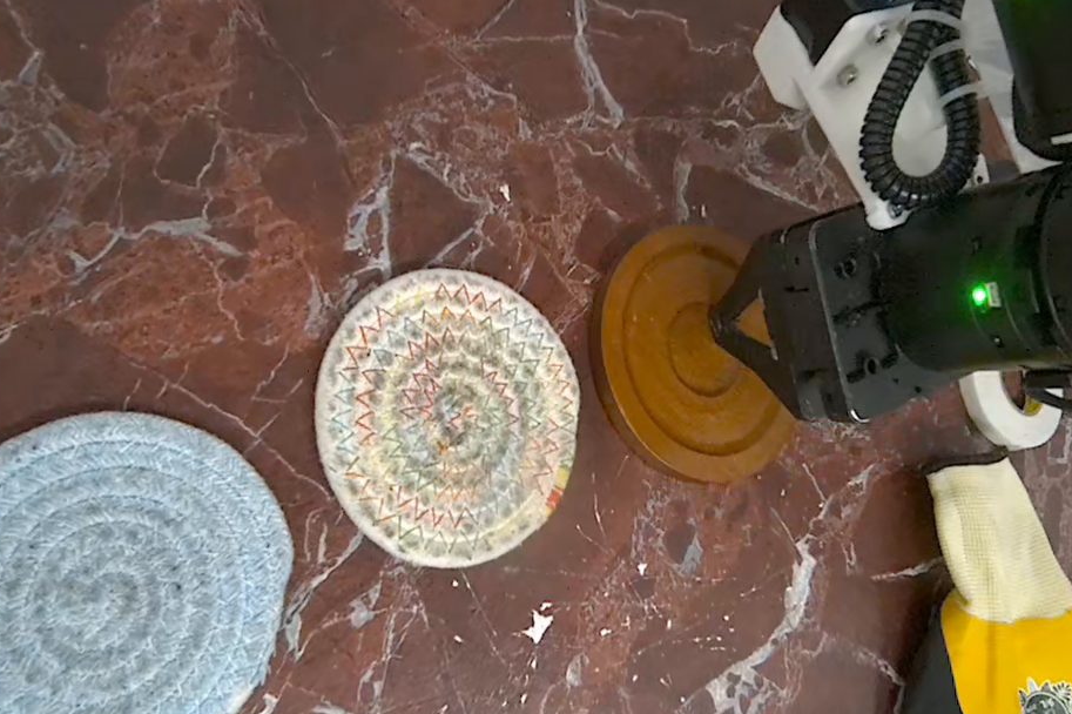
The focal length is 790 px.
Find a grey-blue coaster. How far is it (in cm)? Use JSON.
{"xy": [95, 563], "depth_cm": 24.3}
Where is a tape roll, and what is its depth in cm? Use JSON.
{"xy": [1011, 426], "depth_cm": 42.8}
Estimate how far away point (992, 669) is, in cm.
37.0
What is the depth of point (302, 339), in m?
0.286
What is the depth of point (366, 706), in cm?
27.6
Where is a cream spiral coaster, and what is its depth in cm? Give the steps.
Position in the image: (447, 377)
Edges: (434, 565), (457, 271)
Apparent span = sqrt((457 - 434)^2 + (565 - 271)^2) = 295 px
Real span: about 10.5 cm
Depth = focal length * real span / apparent span = 790 * 10.5 / 295 = 28.1 cm
